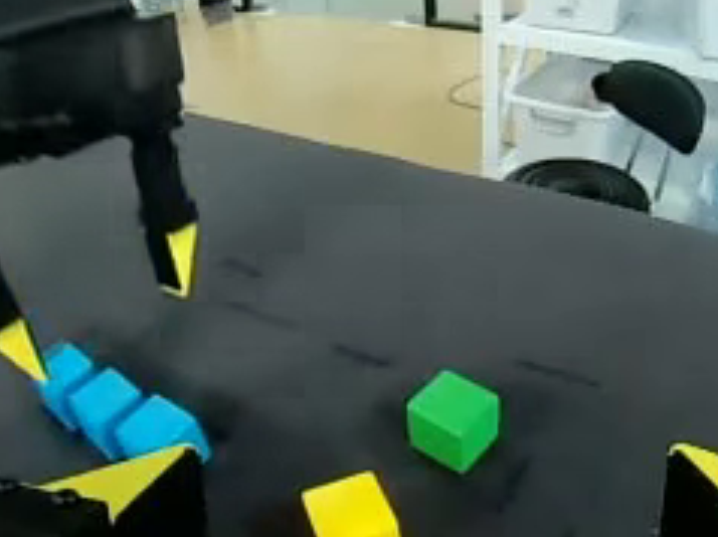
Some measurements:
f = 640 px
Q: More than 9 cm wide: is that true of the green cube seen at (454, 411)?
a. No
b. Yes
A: a.
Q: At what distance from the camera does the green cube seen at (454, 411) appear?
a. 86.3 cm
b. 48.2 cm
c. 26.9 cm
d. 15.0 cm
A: c.
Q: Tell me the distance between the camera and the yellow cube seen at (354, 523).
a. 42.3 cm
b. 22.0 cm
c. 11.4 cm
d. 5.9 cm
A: b.
